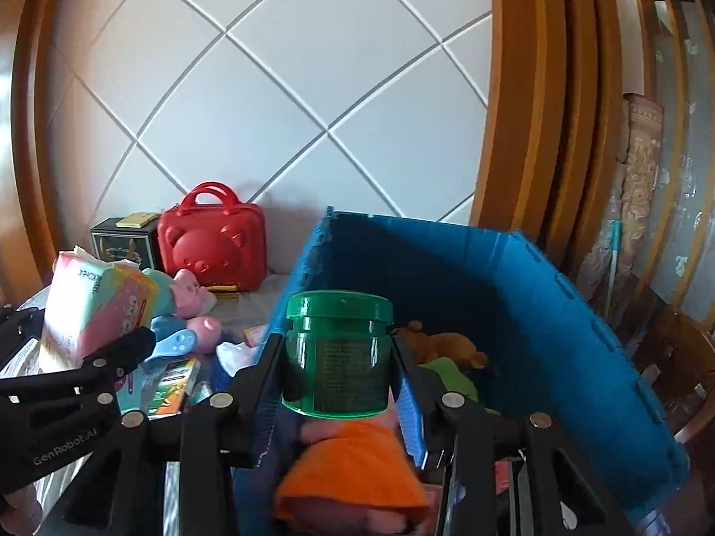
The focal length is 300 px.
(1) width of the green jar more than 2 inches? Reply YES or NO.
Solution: NO
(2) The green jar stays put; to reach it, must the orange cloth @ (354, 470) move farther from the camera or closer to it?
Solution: closer
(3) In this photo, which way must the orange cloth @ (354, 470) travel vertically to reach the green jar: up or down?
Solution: up
